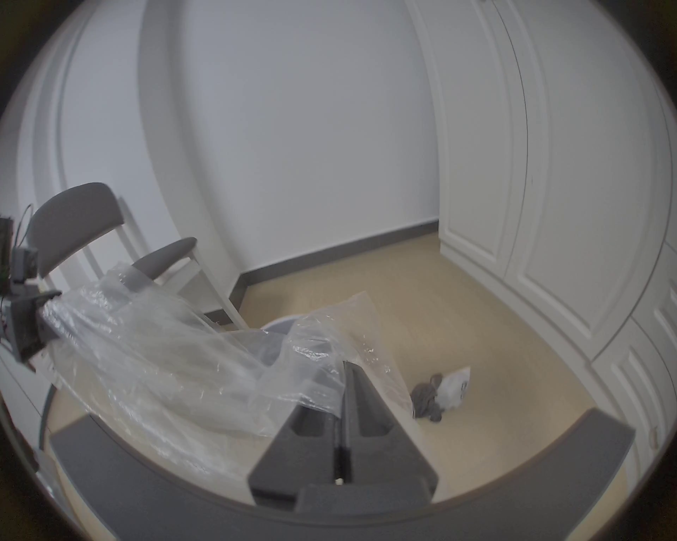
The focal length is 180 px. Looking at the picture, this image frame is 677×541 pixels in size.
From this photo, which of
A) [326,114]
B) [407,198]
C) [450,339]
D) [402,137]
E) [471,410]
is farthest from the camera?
[407,198]

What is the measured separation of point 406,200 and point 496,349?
80.2 cm

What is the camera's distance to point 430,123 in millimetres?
709

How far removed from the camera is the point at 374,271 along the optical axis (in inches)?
33.99

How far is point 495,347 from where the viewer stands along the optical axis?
0.409 meters

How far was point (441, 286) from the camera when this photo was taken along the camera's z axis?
674 millimetres

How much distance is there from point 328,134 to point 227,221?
2.048ft

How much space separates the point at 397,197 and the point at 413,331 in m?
0.685

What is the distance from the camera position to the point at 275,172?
72.9 cm

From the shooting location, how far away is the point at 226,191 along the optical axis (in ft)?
2.364

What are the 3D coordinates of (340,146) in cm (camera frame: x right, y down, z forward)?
(1.0, -56.3, 72.3)

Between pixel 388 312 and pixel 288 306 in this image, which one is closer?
pixel 388 312

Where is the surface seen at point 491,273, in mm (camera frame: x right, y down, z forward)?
(568, 8, 553)

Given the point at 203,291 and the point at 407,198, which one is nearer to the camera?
the point at 203,291

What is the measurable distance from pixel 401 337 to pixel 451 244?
0.501 meters

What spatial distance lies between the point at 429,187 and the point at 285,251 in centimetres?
86.7

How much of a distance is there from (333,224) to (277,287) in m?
0.435

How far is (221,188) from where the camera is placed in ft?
2.321

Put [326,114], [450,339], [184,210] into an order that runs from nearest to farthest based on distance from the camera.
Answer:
1. [450,339]
2. [184,210]
3. [326,114]

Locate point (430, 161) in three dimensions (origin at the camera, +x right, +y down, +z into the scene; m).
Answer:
(0.493, -0.584, 0.820)

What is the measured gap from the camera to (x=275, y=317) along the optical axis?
73.1 cm

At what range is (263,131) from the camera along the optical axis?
2.055ft

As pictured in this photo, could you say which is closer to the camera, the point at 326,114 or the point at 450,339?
the point at 450,339
